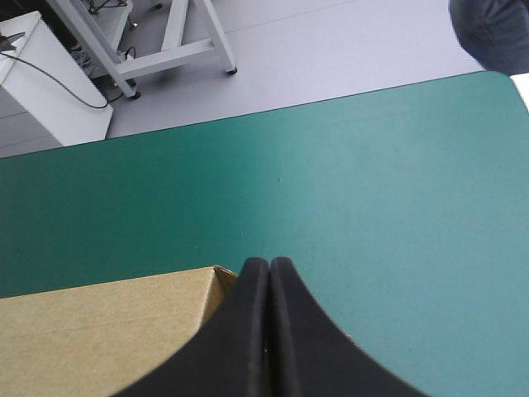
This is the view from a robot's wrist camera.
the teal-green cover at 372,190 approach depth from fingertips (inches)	14
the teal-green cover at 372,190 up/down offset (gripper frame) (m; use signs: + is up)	-0.11
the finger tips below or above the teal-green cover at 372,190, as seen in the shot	below
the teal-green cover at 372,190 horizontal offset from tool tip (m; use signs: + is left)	-0.13
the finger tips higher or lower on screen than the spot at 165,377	higher
